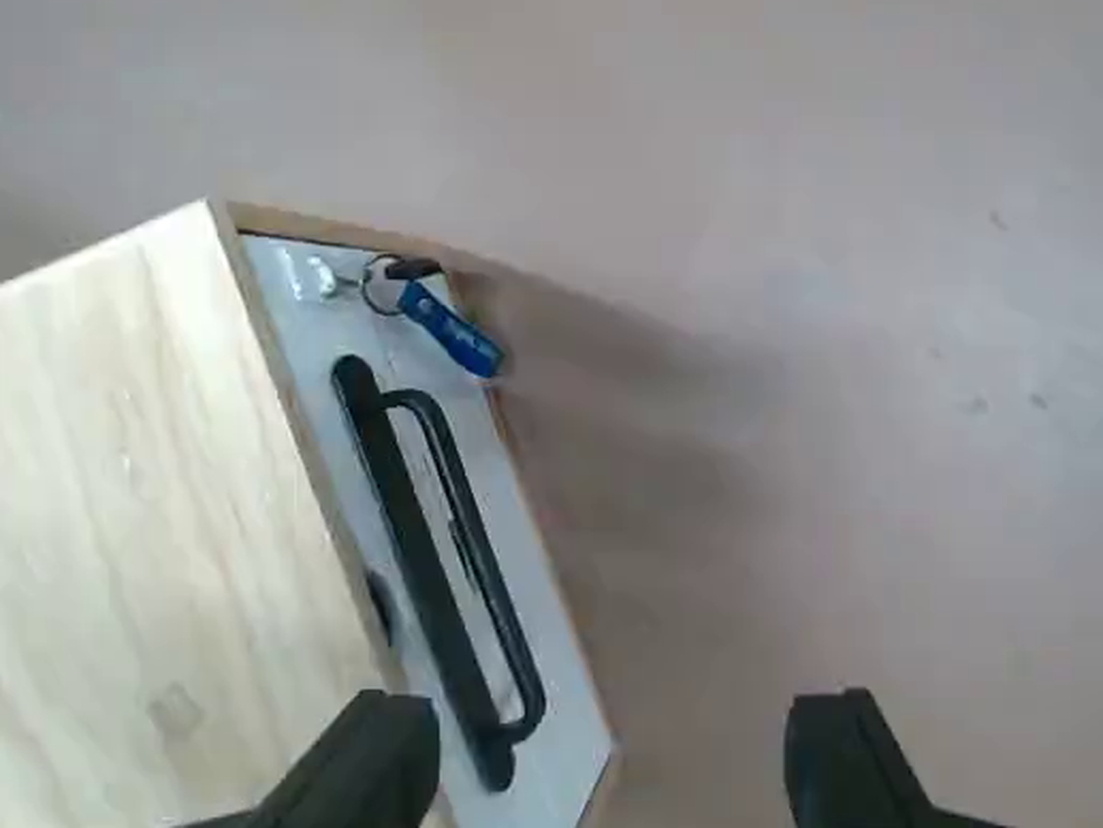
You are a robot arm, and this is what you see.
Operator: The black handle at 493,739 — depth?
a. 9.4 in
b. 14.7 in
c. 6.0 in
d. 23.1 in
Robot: b.
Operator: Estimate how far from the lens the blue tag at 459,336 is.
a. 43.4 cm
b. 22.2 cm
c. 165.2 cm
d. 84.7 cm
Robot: a.
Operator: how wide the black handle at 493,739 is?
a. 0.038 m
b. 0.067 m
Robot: a.
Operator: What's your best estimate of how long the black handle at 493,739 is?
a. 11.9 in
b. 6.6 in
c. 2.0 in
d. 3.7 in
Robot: b.
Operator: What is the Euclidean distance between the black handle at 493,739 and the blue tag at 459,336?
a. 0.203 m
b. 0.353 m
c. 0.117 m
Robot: a.
